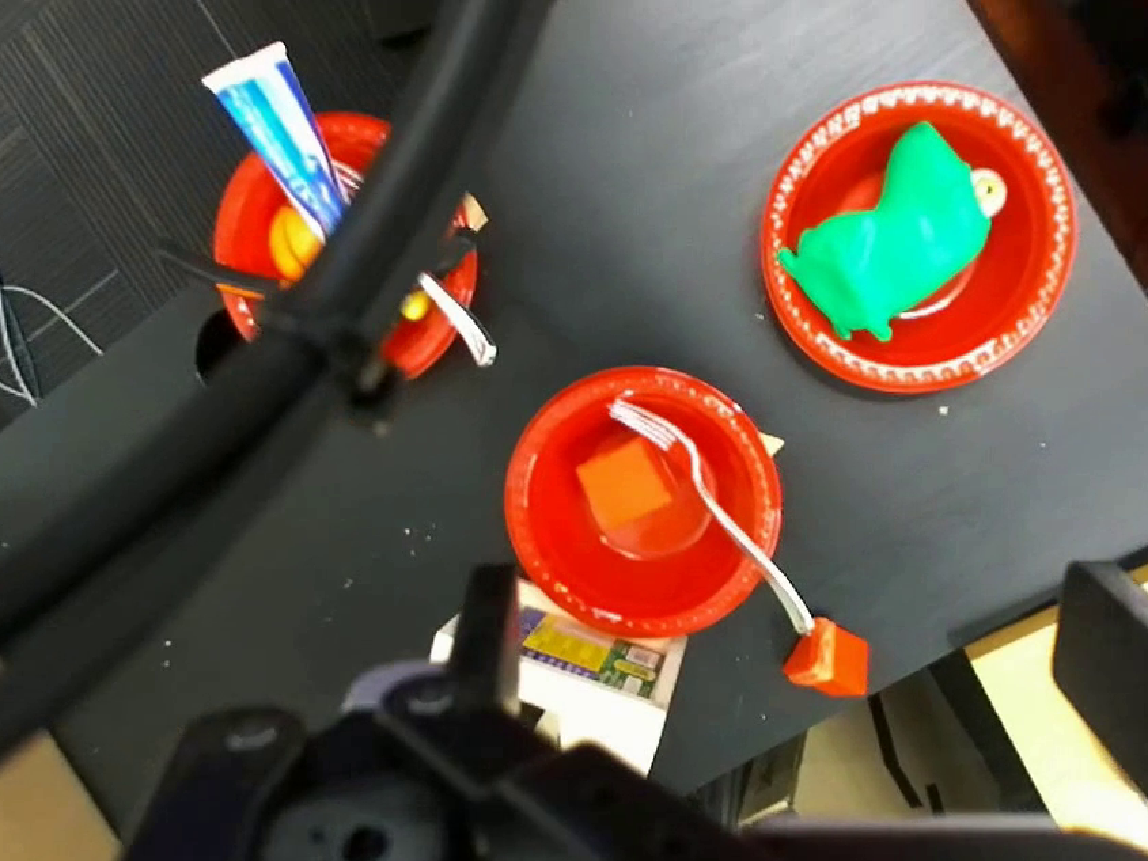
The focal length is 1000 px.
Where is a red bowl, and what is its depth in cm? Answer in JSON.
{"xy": [943, 348], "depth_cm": 61.6}
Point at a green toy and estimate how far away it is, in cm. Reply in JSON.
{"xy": [889, 253], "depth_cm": 58.0}
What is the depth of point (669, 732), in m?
0.705
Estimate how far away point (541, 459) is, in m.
0.642
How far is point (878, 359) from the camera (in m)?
0.613
